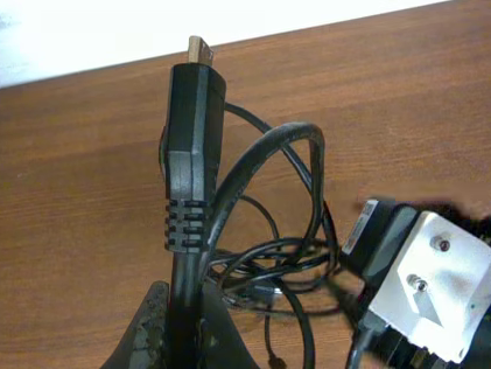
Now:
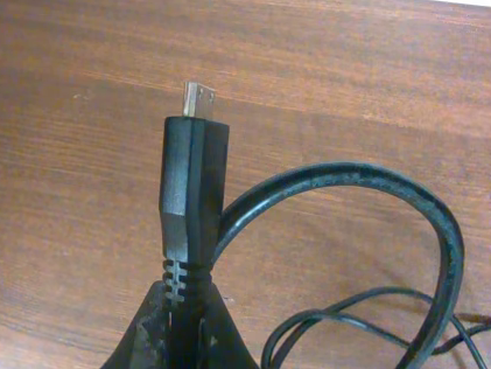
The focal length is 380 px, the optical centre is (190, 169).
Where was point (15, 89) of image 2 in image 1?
out of view
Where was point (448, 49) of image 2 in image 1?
[258, 68]
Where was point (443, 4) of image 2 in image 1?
[248, 41]
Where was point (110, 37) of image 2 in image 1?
[35, 130]
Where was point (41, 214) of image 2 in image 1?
[10, 262]
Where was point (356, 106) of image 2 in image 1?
hidden
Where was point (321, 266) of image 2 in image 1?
hidden
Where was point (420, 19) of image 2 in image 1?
[235, 55]
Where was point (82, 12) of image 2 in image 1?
[13, 120]
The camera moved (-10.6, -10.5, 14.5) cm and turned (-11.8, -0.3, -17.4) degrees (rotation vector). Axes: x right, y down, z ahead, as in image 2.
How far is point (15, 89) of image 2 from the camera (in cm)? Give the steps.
Match in image 1: out of view, so can't triangulate
Estimated depth ≈ 42.1 cm
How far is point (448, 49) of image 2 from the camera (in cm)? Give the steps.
Match in image 1: (258, 68)
Lens distortion: small
With the camera's turn undone = (258, 68) rotated by (11.8, 0.3, 17.4) degrees = (307, 7)
Disparity in x = 307 - 448 = -141 px
Pixels from centre = 307 - 190 = 117 px
Depth = (focal length * move right - pixels from centre * move ahead) / disparity = (380 * (-10.6) - 117 * 14.5) / (-141) = (-4028 - 1696.5) / (-141) = -5724.5 / (-141) = 40.6 cm
